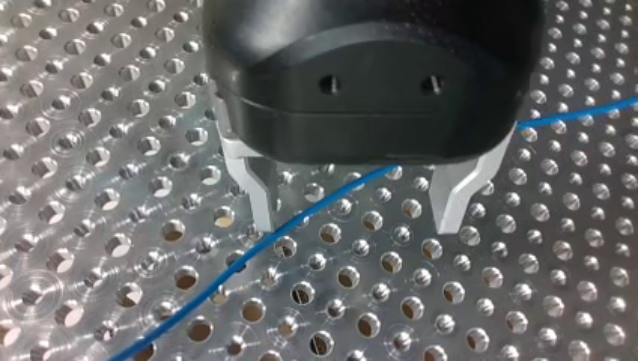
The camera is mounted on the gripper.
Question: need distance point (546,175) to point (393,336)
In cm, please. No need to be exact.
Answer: It's about 12 cm.

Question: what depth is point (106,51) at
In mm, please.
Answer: 212 mm or so.

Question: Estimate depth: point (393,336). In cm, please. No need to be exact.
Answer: Somewhere near 18 cm.

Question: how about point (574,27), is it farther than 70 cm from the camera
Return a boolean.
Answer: false

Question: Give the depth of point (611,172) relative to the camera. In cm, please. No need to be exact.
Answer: The camera is 24 cm from point (611,172).

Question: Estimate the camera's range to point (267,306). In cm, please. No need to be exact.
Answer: Around 17 cm.

